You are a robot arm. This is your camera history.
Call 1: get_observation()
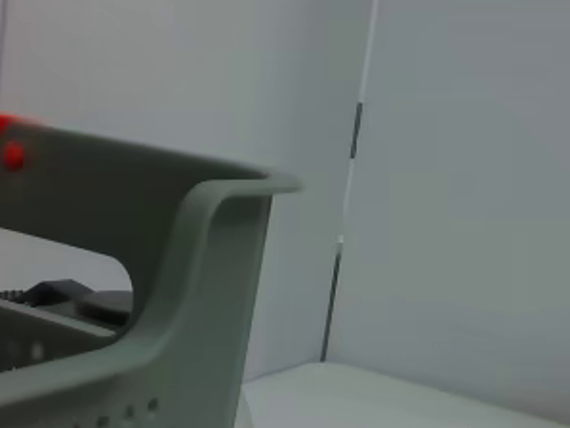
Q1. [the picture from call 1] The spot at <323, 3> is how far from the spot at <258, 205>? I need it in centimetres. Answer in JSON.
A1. {"estimate_cm": 56.7}

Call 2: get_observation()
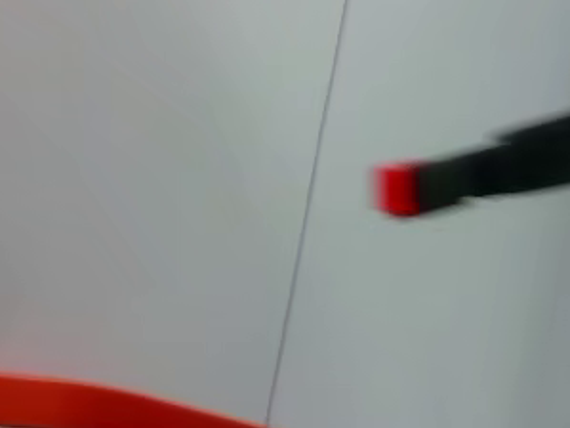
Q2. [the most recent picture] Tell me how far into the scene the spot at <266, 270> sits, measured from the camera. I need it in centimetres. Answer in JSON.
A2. {"estimate_cm": 67.1}

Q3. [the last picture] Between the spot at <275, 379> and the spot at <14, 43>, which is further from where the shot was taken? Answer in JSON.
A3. {"estimate": "spot at <275, 379>"}

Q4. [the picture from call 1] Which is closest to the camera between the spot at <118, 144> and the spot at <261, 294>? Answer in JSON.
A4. {"estimate": "spot at <118, 144>"}

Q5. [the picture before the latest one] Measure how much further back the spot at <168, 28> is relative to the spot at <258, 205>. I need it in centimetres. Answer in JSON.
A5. {"estimate_cm": 39.1}

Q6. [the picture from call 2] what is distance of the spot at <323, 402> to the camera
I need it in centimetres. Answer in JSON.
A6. {"estimate_cm": 72.0}

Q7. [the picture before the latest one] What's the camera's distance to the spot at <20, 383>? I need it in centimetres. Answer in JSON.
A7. {"estimate_cm": 22.1}

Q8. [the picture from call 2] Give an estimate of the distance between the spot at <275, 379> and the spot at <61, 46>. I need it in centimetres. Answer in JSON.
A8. {"estimate_cm": 24.0}

